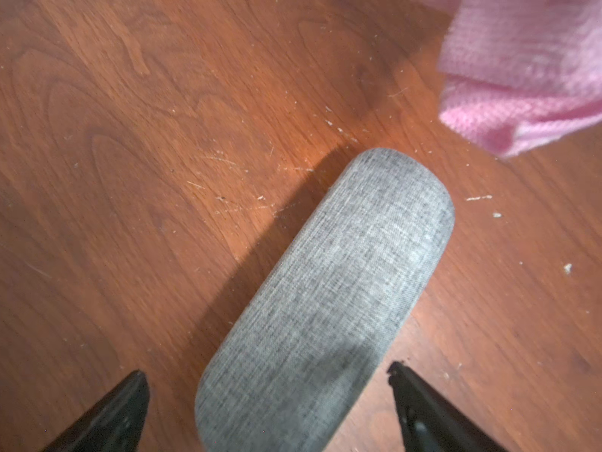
Prompt: depth of the surface at (337, 36)
Tell me briefly.
Response: 17.5 cm.

Prompt: In terms of distance to the camera, which is greater: the surface at (27, 371) or the surface at (79, 129)? Tell me briefly.
Response: Probably the surface at (79, 129).

Prompt: 24 cm — is the surface at (25, 377) closer than that to the camera? True or false?
Response: True

